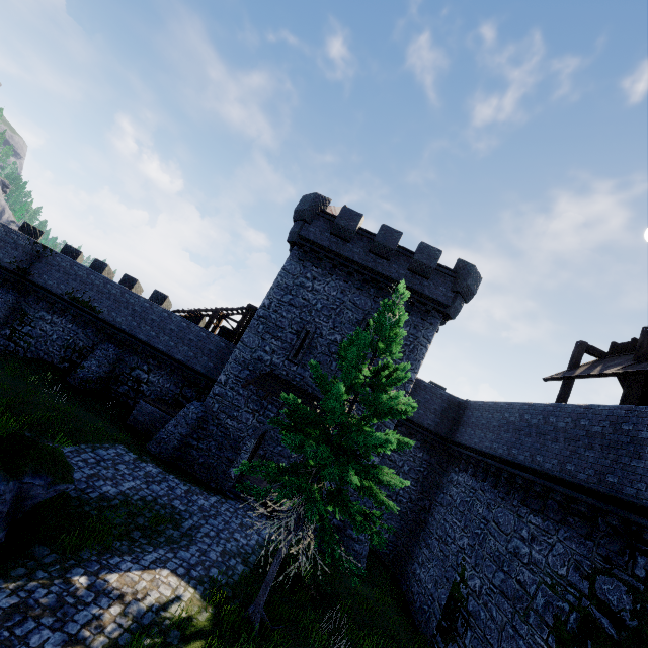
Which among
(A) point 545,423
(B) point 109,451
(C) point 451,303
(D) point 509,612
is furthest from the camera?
(C) point 451,303

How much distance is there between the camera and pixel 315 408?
681 inches

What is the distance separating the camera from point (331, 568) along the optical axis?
46.4ft

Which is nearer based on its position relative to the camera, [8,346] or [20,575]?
[20,575]

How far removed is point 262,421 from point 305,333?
5.32 m

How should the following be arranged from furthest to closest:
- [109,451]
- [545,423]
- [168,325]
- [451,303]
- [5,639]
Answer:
1. [168,325]
2. [451,303]
3. [109,451]
4. [545,423]
5. [5,639]

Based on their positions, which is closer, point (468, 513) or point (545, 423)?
point (545, 423)

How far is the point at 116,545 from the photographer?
9406mm

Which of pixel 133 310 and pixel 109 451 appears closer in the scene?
pixel 109 451

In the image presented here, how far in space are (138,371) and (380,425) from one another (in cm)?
1618

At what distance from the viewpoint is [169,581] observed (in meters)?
8.91

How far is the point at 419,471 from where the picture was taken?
19.7m

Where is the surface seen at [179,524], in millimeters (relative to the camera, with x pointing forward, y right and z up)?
(11992, -5340, -7439)

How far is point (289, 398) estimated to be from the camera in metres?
10.4

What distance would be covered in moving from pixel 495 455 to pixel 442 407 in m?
5.99

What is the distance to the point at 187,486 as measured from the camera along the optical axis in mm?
14727

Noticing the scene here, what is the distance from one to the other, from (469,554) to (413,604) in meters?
4.78

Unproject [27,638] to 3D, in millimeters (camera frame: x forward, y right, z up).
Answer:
(5887, -5381, -5712)

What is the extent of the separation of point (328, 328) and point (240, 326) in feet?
24.4

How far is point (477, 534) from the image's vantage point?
44.7 ft

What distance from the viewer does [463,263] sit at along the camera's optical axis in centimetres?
1892

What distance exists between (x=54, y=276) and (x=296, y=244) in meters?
17.4

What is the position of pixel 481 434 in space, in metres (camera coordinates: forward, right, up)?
(16.12, 7.84, -5.52)
